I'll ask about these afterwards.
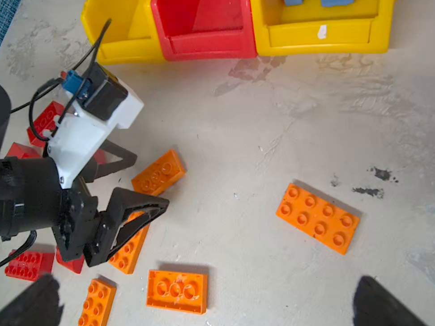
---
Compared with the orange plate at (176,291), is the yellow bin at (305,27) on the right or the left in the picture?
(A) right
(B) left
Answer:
A
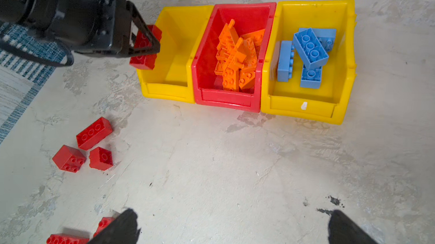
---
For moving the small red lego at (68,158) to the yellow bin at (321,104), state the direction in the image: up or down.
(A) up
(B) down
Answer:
A
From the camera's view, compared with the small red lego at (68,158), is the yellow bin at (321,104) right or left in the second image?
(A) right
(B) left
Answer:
A
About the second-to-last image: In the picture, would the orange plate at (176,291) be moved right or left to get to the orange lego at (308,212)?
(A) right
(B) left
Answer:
A
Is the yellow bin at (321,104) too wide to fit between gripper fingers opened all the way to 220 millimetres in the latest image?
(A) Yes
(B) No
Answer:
B
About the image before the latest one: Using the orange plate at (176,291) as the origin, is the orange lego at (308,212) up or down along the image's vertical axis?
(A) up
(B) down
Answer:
A
